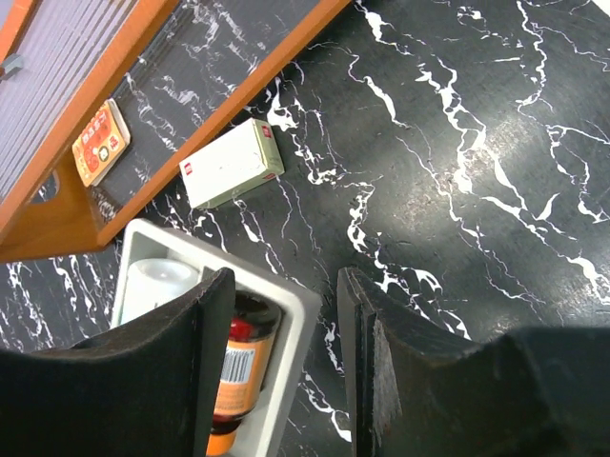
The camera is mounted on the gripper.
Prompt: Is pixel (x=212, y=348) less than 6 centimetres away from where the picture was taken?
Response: No.

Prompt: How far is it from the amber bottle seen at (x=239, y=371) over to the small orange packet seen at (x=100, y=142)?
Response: About 438 millimetres apart.

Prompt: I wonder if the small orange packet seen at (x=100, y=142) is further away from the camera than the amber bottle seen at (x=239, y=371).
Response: Yes.

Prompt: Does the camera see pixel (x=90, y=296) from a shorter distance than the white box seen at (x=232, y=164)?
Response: No.

